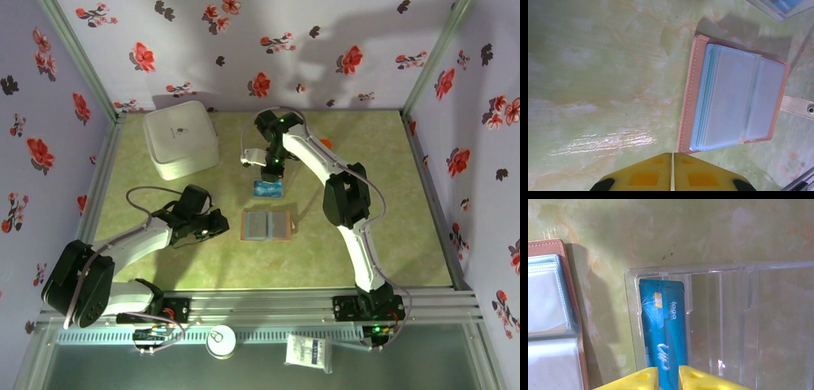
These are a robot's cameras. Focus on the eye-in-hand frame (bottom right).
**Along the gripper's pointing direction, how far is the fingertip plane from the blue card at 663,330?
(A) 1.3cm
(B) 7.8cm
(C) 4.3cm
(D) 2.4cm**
(C)

